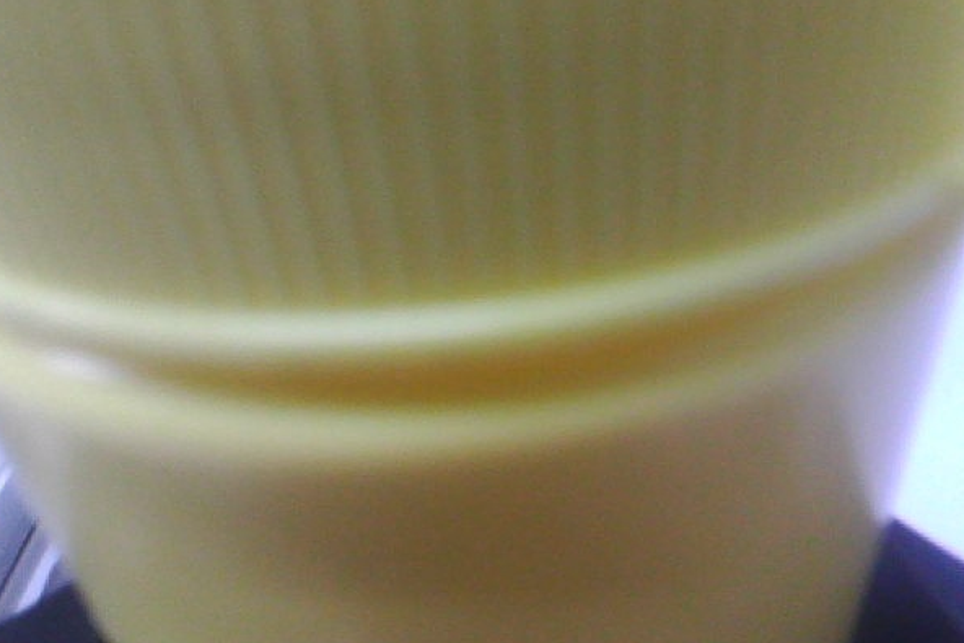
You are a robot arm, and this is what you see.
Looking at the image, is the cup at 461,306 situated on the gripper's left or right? Hmm, left.
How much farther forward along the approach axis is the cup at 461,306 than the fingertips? 5.7 cm more.
